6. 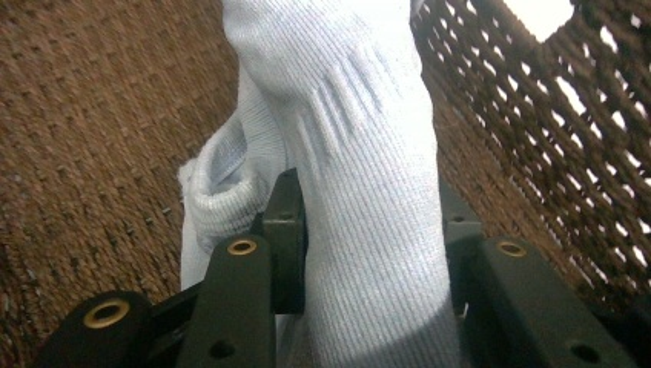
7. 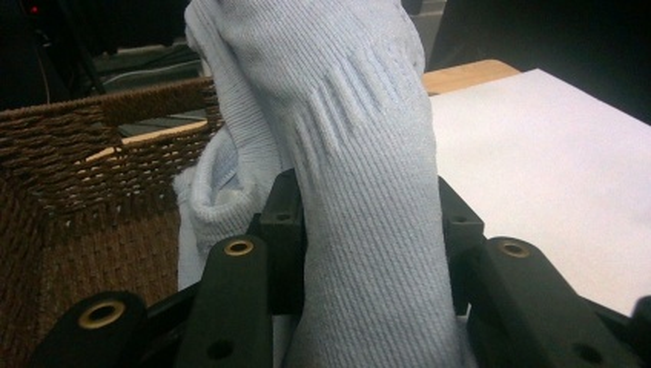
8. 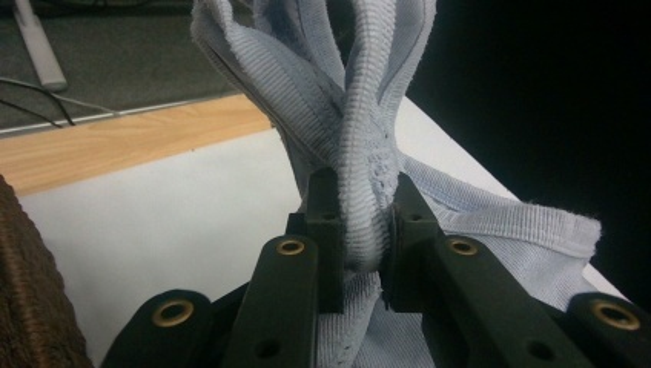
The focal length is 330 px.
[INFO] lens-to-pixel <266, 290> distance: 61 millimeters.
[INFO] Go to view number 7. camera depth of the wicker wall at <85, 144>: 293 millimeters.
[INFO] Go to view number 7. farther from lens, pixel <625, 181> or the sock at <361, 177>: Pixel <625, 181>.
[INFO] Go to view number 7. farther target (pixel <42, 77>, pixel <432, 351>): Pixel <42, 77>.
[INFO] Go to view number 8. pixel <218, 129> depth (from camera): 449 millimeters.
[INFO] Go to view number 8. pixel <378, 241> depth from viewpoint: 89 millimeters.
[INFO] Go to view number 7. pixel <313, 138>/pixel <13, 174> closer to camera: Pixel <313, 138>.
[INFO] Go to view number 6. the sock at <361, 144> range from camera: 76 millimeters.
